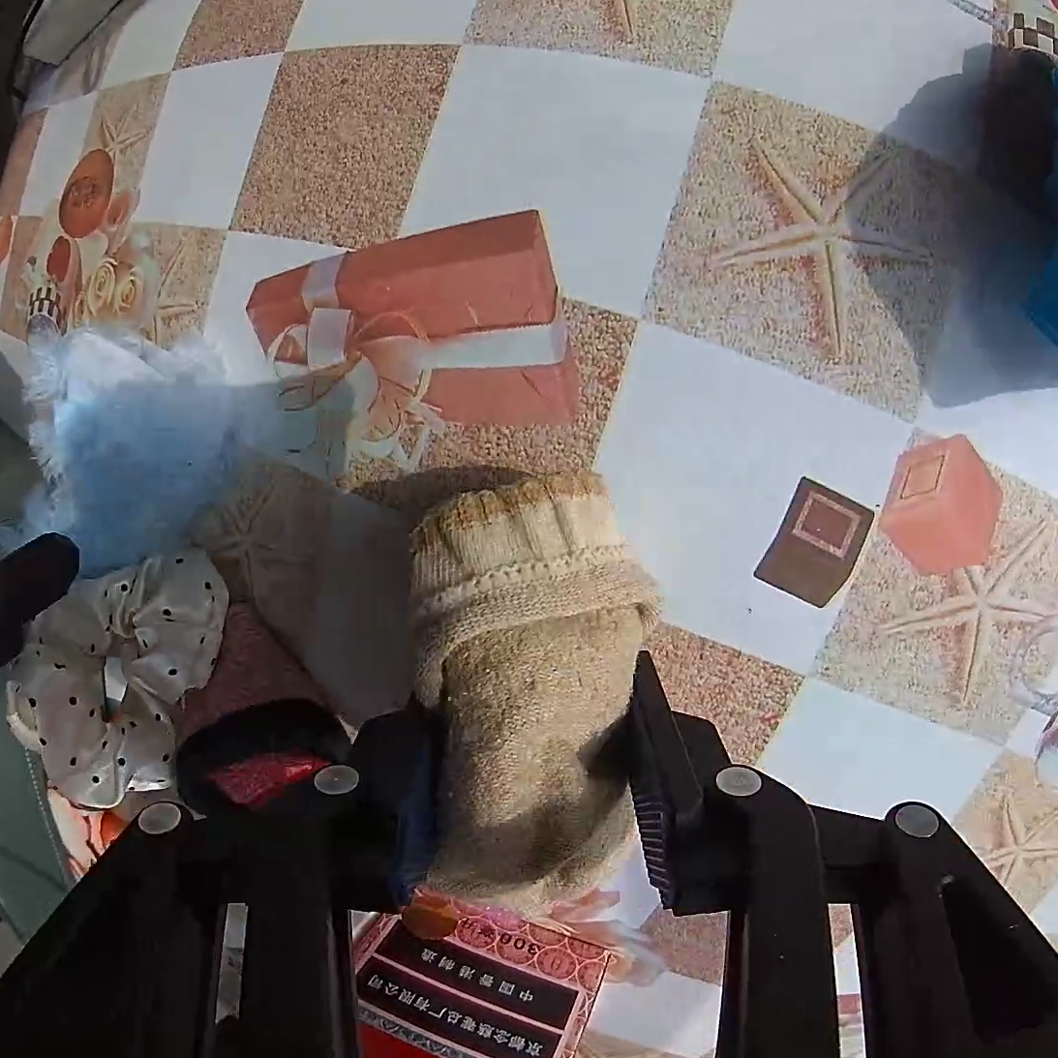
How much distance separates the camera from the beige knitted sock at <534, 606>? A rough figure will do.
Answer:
Approximately 9 centimeters
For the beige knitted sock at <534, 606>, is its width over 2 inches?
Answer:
Nope
